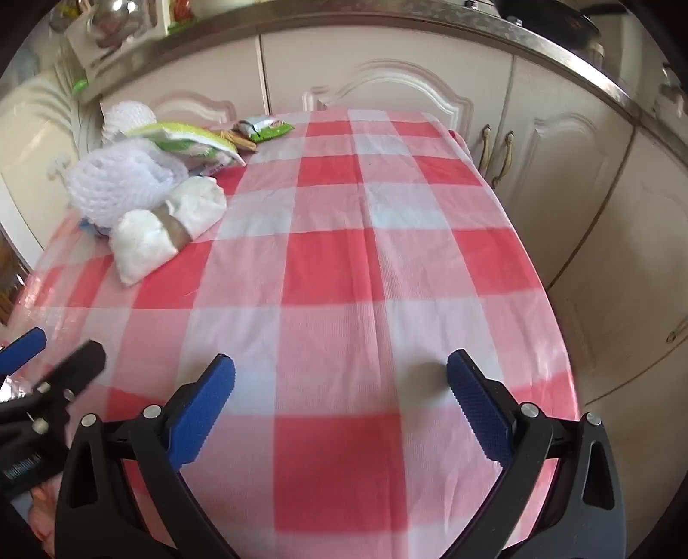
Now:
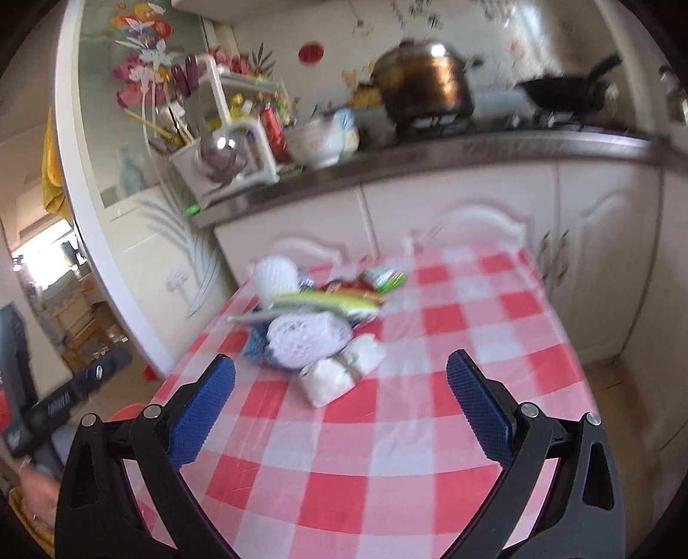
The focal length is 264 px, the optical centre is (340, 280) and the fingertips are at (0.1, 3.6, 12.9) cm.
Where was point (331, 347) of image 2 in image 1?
[151, 194]
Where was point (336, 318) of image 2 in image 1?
[165, 153]
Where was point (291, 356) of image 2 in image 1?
[93, 206]
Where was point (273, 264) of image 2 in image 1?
[122, 107]
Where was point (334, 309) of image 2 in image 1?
[157, 135]
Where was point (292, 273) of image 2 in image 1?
[143, 117]
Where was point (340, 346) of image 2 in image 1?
[165, 192]
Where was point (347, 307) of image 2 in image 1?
[172, 130]
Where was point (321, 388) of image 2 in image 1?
[126, 253]
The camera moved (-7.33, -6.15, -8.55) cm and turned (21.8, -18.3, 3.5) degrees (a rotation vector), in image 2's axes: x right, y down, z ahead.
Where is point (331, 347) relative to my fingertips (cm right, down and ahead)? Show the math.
Match in image 1: (151, 194)
Lens distortion: too large to triangulate
Depth ~ 27.0 cm
Right of the camera = (x - centre x) * depth / focal length = (331 - 340) * 27.0 / 264 = -0.9 cm
Down from the camera = (y - centre y) * depth / focal length = (347 - 280) * 27.0 / 264 = 6.9 cm
From the fingertips = (right, down, depth) - fingertips = (-0.9, 6.9, 27.0) - (0.1, 3.6, 12.9) = (-1.0, 3.3, 14.1) cm
Would closing now pinch that exact spot? no
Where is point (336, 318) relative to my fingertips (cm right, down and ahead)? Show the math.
Match in image 1: (165, 153)
Lens distortion: too large to triangulate
Depth ~ 28.7 cm
Right of the camera = (x - centre x) * depth / focal length = (336 - 340) * 28.7 / 264 = -0.4 cm
Down from the camera = (y - centre y) * depth / focal length = (318 - 280) * 28.7 / 264 = 4.1 cm
From the fingertips = (right, down, depth) - fingertips = (-0.4, 4.1, 28.7) - (0.1, 3.6, 12.9) = (-0.5, 0.5, 15.8) cm
Would closing now pinch that exact spot? no
